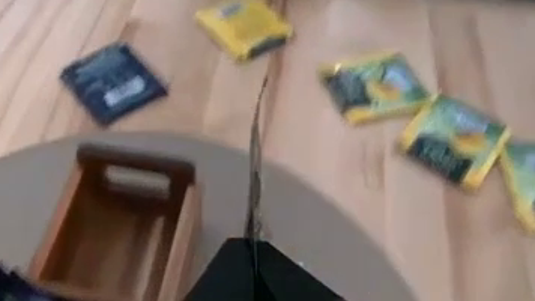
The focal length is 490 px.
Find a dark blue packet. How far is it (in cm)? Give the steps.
Location: (113, 79)
Edges: (78, 100), (146, 64)
Apparent span = sqrt((146 - 78)^2 + (100 - 64)^2) = 77 px
Actual span: about 6.5 cm
Distance = focal length * actual span / apparent span = 490 * 6.5 / 77 = 41.4 cm
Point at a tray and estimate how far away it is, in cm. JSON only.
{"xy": [114, 232], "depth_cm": 31.2}
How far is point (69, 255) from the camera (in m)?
0.289
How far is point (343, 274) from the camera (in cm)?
30.8
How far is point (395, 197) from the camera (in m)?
0.344
